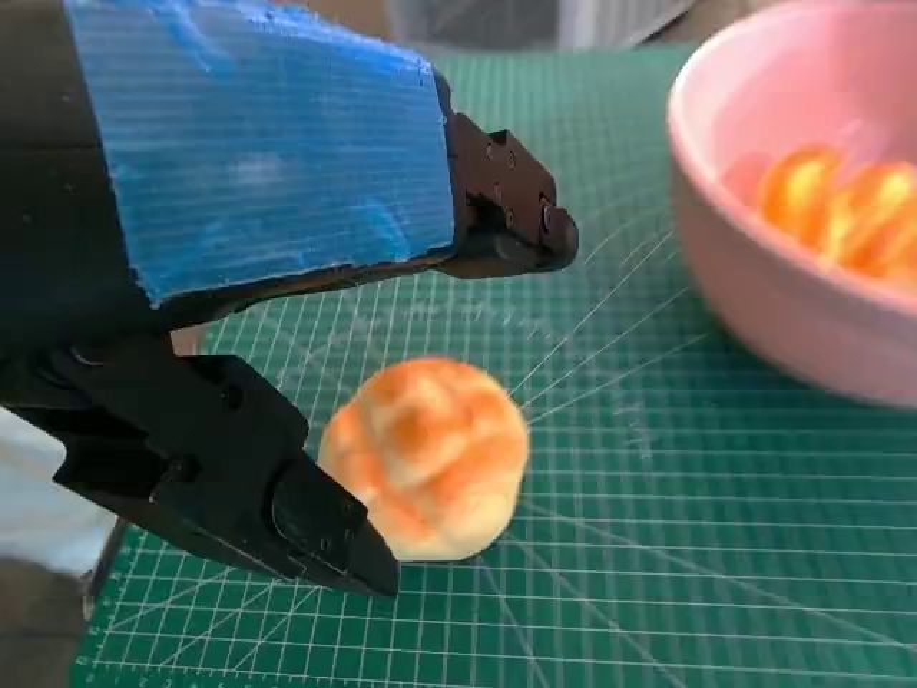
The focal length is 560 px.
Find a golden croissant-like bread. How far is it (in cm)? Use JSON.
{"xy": [427, 445], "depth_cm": 17.6}
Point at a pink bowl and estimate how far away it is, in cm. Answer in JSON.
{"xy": [813, 70], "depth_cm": 25.5}
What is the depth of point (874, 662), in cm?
17.8
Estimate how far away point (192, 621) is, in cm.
20.6
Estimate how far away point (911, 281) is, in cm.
21.9
